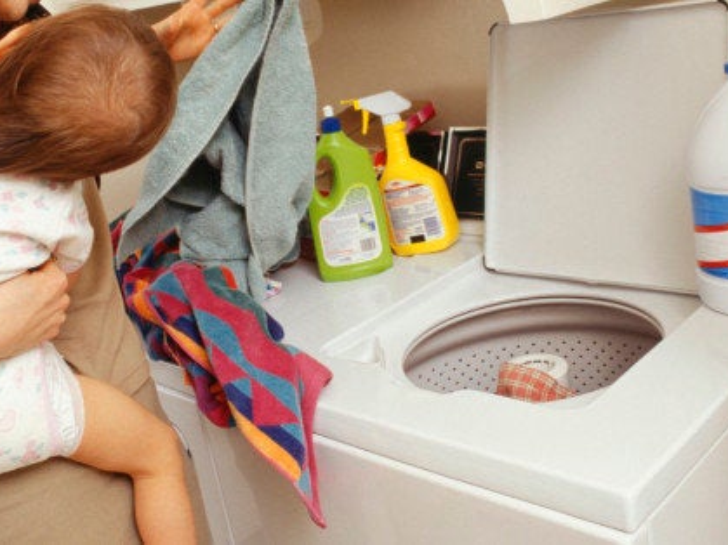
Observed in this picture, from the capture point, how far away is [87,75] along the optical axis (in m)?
1.19

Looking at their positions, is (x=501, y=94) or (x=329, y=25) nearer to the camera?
(x=501, y=94)

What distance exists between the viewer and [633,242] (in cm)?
171

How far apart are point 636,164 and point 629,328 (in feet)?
1.12

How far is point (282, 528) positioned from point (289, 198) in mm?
665

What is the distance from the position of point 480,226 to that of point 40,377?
1.16m

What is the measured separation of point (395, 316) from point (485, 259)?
0.98 ft

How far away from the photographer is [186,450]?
1844 mm

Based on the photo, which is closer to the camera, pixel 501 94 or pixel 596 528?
pixel 596 528

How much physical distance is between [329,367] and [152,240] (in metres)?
0.57

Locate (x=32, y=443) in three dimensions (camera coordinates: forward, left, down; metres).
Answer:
(1.26, 0.50, 0.26)

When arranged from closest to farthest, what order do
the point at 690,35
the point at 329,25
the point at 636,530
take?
the point at 636,530
the point at 690,35
the point at 329,25

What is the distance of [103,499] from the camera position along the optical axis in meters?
1.43

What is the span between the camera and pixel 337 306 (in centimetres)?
185

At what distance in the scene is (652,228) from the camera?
168cm

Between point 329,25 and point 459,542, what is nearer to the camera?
point 459,542

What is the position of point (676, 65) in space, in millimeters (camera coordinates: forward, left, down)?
(1618, -578, -385)

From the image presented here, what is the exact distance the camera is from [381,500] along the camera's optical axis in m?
1.38

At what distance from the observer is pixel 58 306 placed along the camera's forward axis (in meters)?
1.31

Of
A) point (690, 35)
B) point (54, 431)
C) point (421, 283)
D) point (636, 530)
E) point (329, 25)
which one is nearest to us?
point (636, 530)

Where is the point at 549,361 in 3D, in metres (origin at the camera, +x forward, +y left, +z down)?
(1.82, -0.39, 0.19)

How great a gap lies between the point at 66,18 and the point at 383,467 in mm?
832

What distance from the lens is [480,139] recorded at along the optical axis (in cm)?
211
